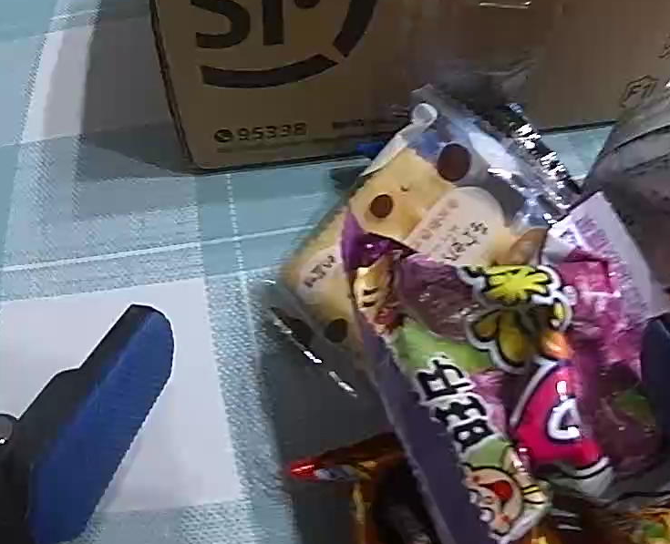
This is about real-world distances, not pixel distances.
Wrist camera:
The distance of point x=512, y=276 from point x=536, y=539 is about 8.8cm.
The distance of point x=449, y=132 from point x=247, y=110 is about 8.4cm.
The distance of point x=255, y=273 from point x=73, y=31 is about 21.2cm.
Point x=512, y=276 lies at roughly 13.7cm from the camera.
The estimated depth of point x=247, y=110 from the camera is 22.4cm.
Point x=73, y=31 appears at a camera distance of 30.6cm.
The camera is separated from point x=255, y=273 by 23.4cm.
